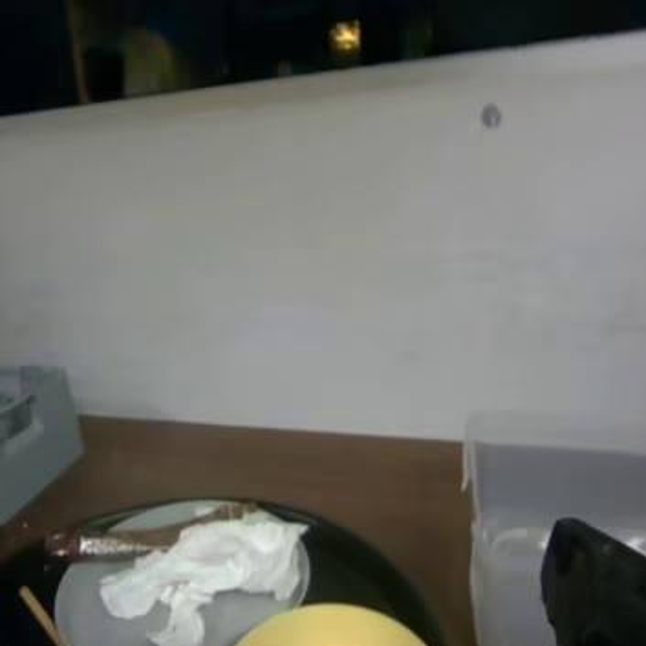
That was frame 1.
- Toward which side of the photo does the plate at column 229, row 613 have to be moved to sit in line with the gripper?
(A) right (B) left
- A
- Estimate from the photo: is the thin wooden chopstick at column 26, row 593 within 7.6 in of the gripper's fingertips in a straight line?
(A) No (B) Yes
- A
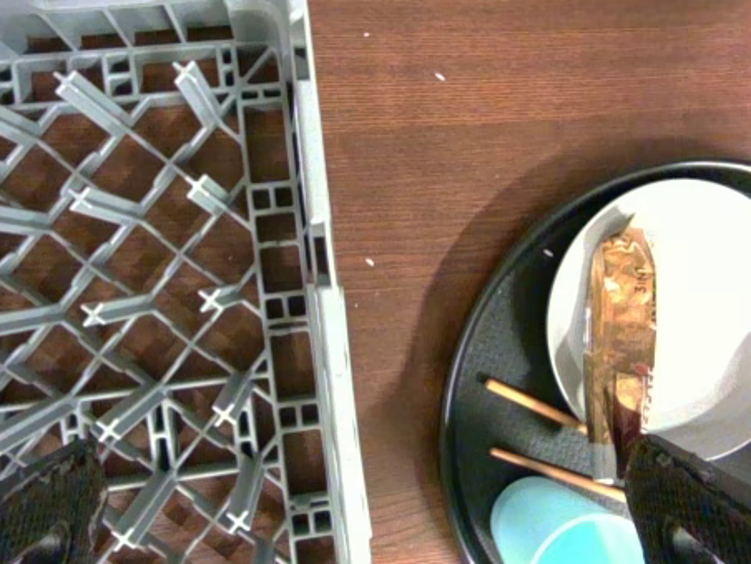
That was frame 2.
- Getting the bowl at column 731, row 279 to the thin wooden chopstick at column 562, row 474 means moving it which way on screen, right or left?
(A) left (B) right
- A
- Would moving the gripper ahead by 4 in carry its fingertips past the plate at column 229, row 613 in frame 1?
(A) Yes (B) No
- B
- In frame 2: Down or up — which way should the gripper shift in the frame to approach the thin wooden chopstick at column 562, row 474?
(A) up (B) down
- B
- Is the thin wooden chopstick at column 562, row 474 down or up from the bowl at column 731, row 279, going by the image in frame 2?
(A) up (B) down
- B
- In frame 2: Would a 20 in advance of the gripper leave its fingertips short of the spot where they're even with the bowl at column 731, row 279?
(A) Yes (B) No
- B
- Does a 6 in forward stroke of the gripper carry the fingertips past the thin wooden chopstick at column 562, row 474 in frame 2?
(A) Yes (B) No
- B
